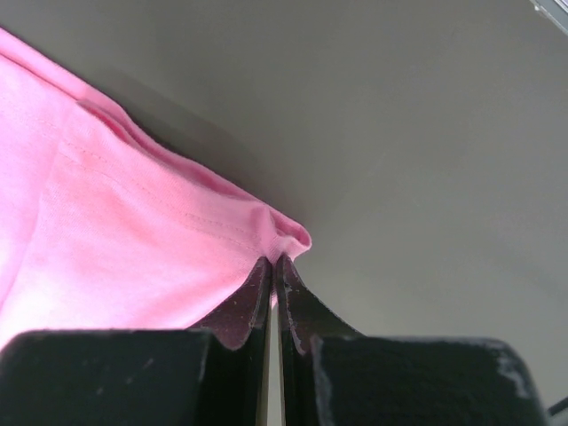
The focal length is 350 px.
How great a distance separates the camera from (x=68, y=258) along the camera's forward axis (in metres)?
0.153

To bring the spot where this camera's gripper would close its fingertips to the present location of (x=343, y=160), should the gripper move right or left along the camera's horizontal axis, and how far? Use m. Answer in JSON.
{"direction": "right", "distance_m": 0.028}

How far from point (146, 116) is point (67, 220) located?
0.057 metres

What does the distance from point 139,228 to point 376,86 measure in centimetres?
11.0

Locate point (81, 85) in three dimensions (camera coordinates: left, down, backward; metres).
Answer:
(0.076, -0.049, -0.128)

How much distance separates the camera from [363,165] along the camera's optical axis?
14.1 centimetres

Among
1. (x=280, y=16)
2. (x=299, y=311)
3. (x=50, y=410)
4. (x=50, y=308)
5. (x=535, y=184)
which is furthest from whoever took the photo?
(x=50, y=308)

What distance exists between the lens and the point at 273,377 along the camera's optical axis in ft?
0.332

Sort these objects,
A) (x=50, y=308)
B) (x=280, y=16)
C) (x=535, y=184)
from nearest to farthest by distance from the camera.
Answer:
1. (x=280, y=16)
2. (x=535, y=184)
3. (x=50, y=308)

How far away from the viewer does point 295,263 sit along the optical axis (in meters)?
0.163

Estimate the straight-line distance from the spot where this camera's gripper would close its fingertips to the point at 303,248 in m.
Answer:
0.014

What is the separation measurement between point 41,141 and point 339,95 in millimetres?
118

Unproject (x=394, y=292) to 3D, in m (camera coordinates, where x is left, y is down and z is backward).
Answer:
(-0.054, 0.037, -0.169)

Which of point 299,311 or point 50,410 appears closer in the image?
point 50,410

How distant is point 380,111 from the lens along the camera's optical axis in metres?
0.132

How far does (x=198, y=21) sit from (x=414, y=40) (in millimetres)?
76

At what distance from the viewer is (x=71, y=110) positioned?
0.131 m

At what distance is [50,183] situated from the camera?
141 mm

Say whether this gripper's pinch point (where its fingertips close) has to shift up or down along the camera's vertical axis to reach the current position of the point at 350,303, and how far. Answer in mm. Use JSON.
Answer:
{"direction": "down", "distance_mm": 23}

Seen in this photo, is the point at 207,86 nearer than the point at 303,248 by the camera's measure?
Yes

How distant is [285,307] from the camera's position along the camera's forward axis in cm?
9.1

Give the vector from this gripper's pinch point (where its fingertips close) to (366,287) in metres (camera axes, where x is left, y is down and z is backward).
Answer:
(-0.043, 0.014, -0.019)

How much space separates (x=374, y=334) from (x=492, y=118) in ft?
0.378

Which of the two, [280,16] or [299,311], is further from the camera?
[280,16]

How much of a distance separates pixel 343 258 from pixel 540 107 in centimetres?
9.7

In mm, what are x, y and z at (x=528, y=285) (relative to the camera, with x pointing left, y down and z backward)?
(-118, 33, -165)

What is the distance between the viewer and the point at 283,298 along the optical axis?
9.7cm
